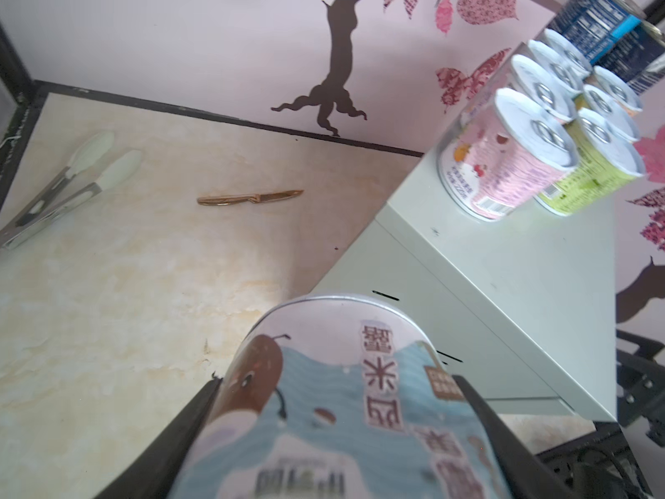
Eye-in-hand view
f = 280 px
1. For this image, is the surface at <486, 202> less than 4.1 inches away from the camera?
No.
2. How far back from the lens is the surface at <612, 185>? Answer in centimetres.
24.5 centimetres.
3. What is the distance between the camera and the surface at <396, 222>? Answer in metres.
0.205 metres.
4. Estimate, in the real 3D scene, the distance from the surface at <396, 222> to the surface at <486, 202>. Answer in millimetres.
75 millimetres.
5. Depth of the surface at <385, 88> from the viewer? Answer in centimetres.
67.6 centimetres.
